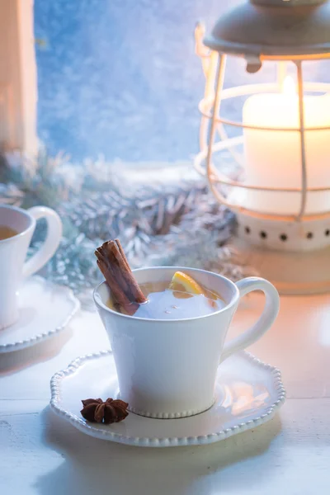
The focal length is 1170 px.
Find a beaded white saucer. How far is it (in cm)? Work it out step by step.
Position in the image: (214, 425)
Edges: (50, 402), (283, 402)
Size in pixels = 283 − 50 = 233 px
Actual size ≈ 16.3 cm
Distance = focal length × actual size ÷ size in pixels = 1170 × 16.3 ÷ 233 = 81.8 cm
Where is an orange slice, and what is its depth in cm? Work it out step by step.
Position in the image: (185, 284)
Edges: (172, 278), (203, 292)
Size in pixels = √((203 − 172)² + (292 − 278)²) = 34 px
Actual size ≈ 2.4 cm
Distance = focal length × actual size ÷ size in pixels = 1170 × 2.4 ÷ 34 = 82.6 cm
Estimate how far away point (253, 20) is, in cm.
95.5
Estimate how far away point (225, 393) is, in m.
0.837
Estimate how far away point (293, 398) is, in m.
0.859
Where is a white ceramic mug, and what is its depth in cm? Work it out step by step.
Position in the image: (178, 346)
Edges: (119, 385), (271, 285)
Size in pixels = √((271 − 119)² + (385 − 285)²) = 182 px
Actual size ≈ 12.5 cm
Distance = focal length × actual size ÷ size in pixels = 1170 × 12.5 ÷ 182 = 80.4 cm
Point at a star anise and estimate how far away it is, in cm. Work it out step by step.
Position in the image: (104, 410)
Edges: (81, 410), (127, 412)
Size in pixels = √((127 − 81)² + (412 − 410)²) = 46 px
Actual size ≈ 3.1 cm
Distance = focal length × actual size ÷ size in pixels = 1170 × 3.1 ÷ 46 = 78.8 cm
